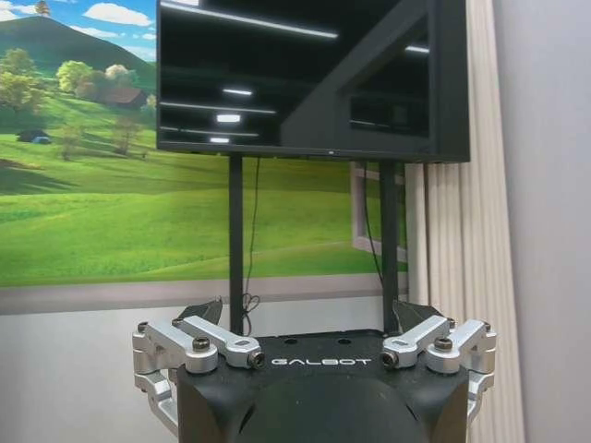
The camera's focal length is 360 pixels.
(1) Is point x=44, y=129 in excess of 90 inches from the lens?
Solution: No
(2) depth from camera for the black television @ x=305, y=74
Solution: Approximately 40.6 inches
(3) How far is point x=199, y=233 from where the picture was taken?
Solution: Approximately 47.4 inches
(4) How far back from the lens is point x=444, y=257?
Solution: Approximately 48.2 inches
